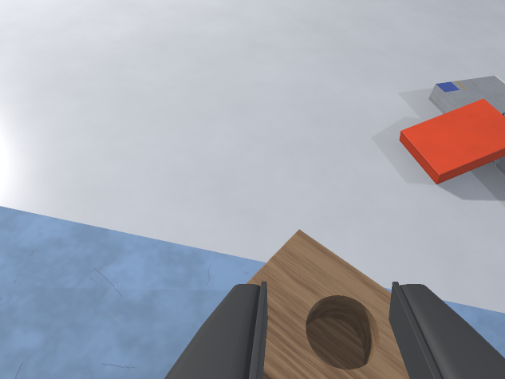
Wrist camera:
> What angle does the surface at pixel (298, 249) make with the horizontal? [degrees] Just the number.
0
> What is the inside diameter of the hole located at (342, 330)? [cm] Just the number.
2.6
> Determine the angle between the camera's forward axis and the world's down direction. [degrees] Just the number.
42
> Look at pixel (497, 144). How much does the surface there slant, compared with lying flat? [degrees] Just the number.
15
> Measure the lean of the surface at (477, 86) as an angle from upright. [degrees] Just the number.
90
